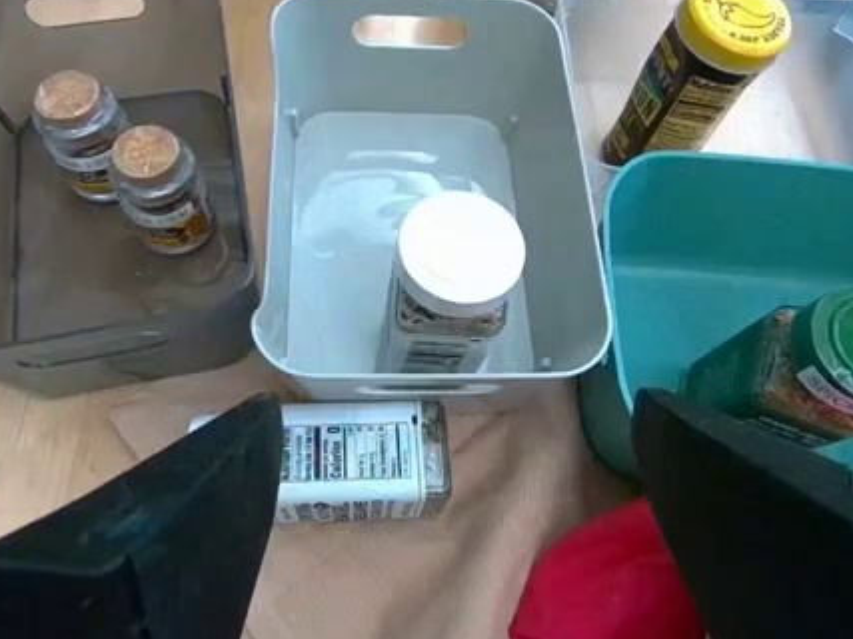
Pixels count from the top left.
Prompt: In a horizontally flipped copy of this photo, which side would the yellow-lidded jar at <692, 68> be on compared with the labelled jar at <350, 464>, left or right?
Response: Left.

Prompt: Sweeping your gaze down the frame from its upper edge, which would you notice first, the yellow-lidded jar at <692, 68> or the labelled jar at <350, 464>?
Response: The yellow-lidded jar.

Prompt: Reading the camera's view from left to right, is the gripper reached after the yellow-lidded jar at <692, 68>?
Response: No.

